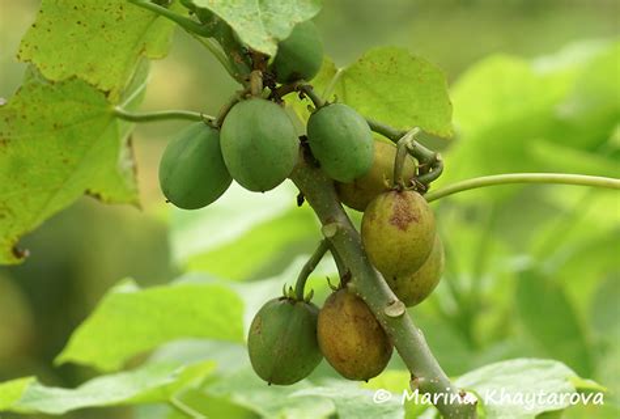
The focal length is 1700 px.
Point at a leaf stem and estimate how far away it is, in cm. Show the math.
Location: (161, 115)
Opposite edges: (113, 113), (215, 118)
Size in pixels = √((215 - 113)² + (118 - 113)²) = 102 px
Actual size ≈ 3.6 cm
Depth = focal length · actual size / size in pixels = 1700 · 3.6 / 102 = 60.0 cm
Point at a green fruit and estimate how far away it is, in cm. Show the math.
Location: (259, 144)
Opposite edges: (253, 98), (266, 190)
Size in pixels = √((266 - 253)² + (190 - 98)²) = 93 px
Actual size ≈ 2.7 cm
Depth = focal length · actual size / size in pixels = 1700 · 2.7 / 93 = 49.4 cm
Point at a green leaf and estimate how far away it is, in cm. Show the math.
Location: (153, 321)
Opposite edges: (58, 356), (240, 300)
Size in pixels = √((240 - 58)² + (356 - 300)²) = 190 px
Actual size ≈ 8.2 cm
Depth = focal length · actual size / size in pixels = 1700 · 8.2 / 190 = 73.4 cm
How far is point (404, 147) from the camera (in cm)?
51.6
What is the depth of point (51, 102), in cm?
57.7
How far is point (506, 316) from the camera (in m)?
0.885
